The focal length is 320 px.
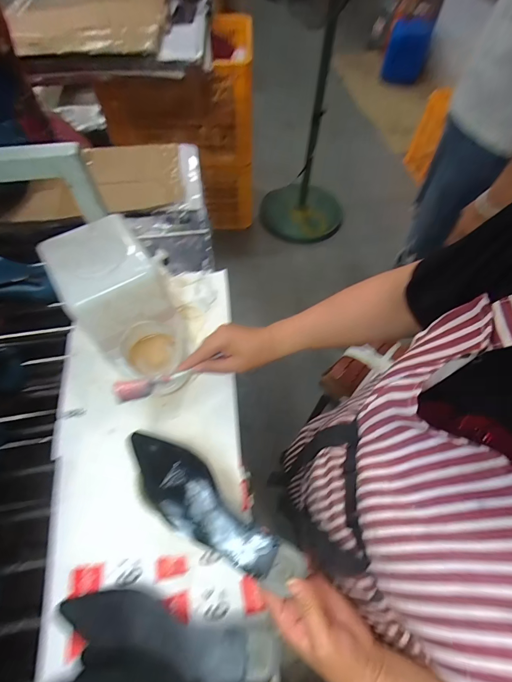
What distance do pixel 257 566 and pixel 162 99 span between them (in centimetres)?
151.6

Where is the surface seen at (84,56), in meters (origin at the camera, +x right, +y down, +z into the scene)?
(-0.583, -0.966, 1.094)

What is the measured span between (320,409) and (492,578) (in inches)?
32.19

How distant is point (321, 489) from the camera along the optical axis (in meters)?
0.35

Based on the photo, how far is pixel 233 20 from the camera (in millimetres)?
1354

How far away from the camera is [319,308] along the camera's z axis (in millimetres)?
431

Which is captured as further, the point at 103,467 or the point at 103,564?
the point at 103,467

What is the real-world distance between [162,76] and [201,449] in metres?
1.29

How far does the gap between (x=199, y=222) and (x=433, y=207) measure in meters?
0.63

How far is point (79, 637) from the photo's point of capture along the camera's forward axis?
0.38 metres

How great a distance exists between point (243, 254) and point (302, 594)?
174.0cm

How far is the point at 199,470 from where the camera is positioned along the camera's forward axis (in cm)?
41.5

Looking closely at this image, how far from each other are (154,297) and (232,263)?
1.24 m

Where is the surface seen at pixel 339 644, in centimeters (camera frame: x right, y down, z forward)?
(7.4, 27.0, 28.6)

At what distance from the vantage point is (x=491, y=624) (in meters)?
0.17

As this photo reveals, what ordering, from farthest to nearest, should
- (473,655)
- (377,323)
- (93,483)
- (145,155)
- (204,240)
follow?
(145,155)
(204,240)
(93,483)
(377,323)
(473,655)

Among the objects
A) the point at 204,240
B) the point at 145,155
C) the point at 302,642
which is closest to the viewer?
the point at 302,642

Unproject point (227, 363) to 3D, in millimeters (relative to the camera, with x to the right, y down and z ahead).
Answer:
(-38, 29, 426)

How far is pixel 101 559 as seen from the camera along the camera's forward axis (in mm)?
422

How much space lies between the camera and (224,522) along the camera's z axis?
378 mm

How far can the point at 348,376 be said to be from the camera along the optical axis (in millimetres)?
794

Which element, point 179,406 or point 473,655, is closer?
point 473,655

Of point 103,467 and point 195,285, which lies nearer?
point 103,467
